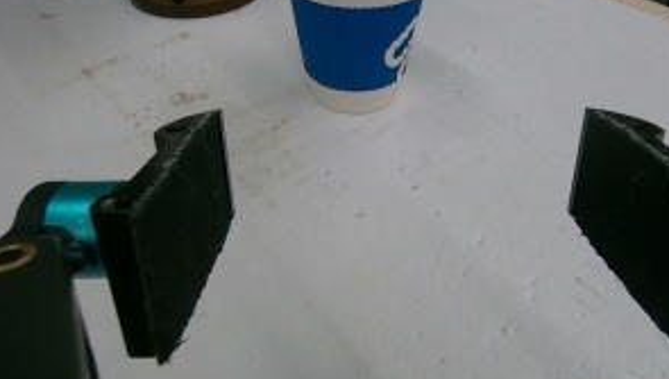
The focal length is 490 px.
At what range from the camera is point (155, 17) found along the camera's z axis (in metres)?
0.368

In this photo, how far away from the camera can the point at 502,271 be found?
20.7 centimetres

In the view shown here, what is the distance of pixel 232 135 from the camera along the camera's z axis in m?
0.272

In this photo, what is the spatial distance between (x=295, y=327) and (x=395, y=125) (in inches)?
5.17

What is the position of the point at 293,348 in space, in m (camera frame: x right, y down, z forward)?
(-0.015, 0.059, 0.187)

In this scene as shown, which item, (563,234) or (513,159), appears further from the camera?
(513,159)

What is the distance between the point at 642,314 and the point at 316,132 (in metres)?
0.176

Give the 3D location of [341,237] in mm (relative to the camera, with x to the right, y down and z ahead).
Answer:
(3, 21, 222)

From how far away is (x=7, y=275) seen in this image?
0.218ft

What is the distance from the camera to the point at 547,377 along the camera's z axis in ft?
0.577

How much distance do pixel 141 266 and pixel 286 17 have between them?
322 millimetres

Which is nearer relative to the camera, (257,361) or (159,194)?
(159,194)

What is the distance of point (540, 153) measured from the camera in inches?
10.17

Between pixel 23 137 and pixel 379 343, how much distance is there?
0.223 meters

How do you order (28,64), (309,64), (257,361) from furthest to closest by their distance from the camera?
(28,64), (309,64), (257,361)

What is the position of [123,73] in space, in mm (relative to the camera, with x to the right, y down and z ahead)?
(-133, -74, 316)

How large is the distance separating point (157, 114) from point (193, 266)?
213 mm

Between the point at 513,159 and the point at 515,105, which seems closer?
the point at 513,159

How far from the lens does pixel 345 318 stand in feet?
0.640

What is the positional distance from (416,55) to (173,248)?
0.899 ft

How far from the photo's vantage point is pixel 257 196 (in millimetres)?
241

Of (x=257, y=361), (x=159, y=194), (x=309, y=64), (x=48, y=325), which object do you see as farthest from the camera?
(x=309, y=64)

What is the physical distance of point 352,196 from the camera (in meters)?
0.240
